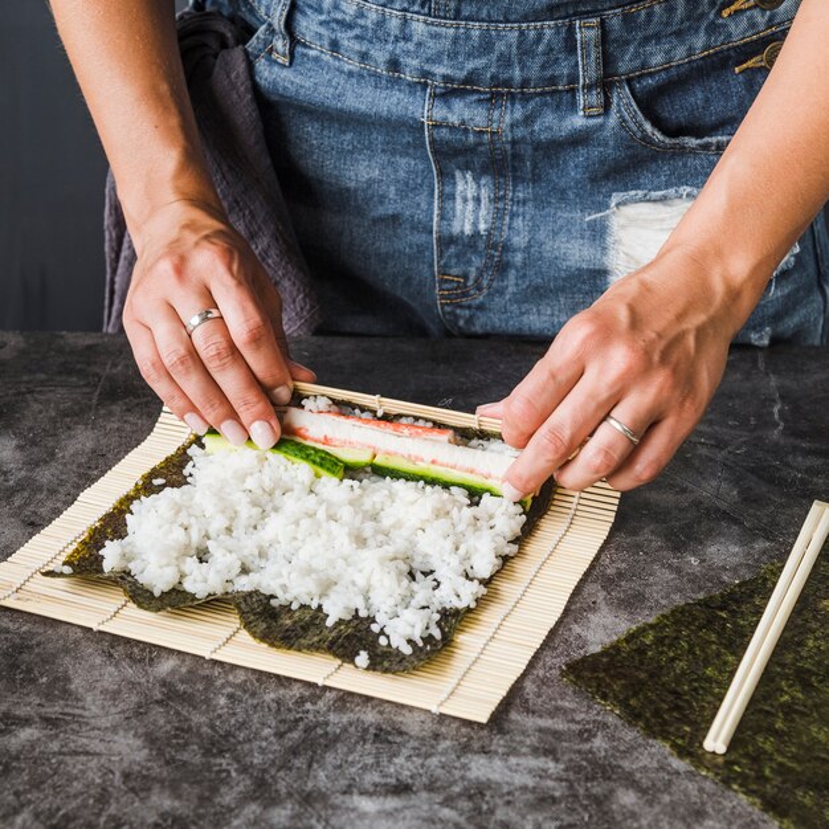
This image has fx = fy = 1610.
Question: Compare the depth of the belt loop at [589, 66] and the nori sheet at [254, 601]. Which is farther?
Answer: The belt loop, by depth.

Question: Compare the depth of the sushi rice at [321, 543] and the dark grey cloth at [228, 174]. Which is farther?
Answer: The dark grey cloth, by depth.

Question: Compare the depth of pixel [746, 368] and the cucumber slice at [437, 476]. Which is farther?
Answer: Pixel [746, 368], by depth.

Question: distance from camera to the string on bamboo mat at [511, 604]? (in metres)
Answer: 0.803 metres, roughly.

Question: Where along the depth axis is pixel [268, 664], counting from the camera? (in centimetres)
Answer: Somewhere near 76.3 centimetres.

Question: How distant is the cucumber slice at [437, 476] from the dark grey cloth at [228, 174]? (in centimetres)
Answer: My estimate is 29.8 centimetres.

